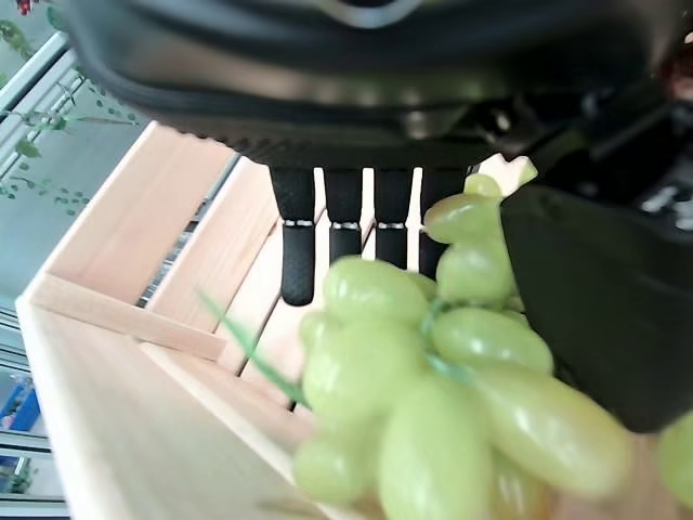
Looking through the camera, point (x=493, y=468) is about 69 millimeters away.
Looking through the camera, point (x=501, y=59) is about 47 millimeters away.
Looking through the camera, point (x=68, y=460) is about 78 millimeters away.
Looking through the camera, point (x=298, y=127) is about 61 millimeters away.
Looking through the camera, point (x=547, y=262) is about 66 millimeters away.
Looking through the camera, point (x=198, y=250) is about 276 millimeters away.
